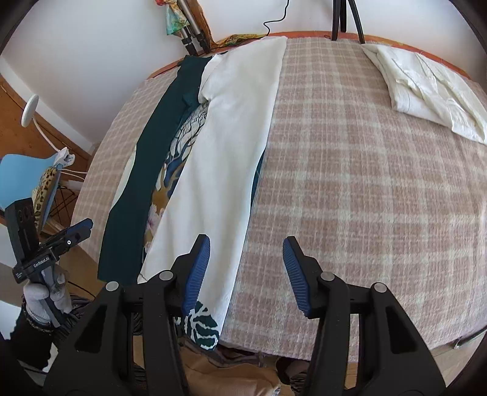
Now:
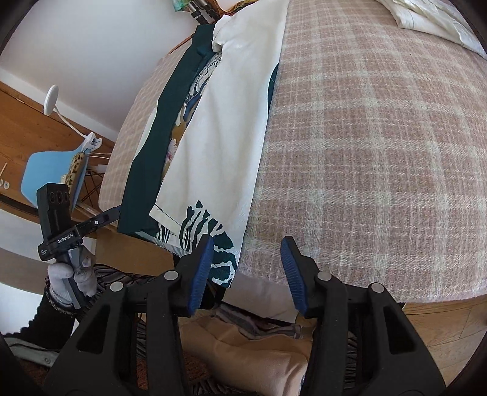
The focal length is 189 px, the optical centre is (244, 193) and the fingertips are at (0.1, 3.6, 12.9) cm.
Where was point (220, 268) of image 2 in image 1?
[207, 339]
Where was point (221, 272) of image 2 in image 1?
[207, 341]
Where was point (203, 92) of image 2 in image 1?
[186, 161]
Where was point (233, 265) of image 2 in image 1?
[217, 336]
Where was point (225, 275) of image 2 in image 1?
[211, 343]
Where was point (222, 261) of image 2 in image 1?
[209, 335]
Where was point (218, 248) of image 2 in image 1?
[205, 326]
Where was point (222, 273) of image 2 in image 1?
[208, 342]
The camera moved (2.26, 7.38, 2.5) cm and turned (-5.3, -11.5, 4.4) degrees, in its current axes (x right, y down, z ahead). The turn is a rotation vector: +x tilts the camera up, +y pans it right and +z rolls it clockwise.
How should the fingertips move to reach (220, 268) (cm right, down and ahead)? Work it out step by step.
Match in image 1: (207, 339)
Lens distortion: too large to triangulate
Depth by eye ≈ 13.7 cm
Right of the camera ≈ -1.9 cm
Down from the camera ≈ 5.7 cm
Offset = (right, down, depth) − fingertips = (-1.9, 5.7, 13.7) − (0.1, 3.6, 12.9) = (-2.0, 2.1, 0.8) cm
Between the fingers? no
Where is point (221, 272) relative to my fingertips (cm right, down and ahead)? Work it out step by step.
Match in image 1: (207, 341)
Lens distortion: too large to triangulate
Depth by eye ≈ 13.5 cm
Right of the camera ≈ -1.8 cm
Down from the camera ≈ 6.0 cm
Offset = (right, down, depth) − fingertips = (-1.8, 6.0, 13.5) − (0.1, 3.6, 12.9) = (-1.9, 2.4, 0.6) cm
Between the fingers? no
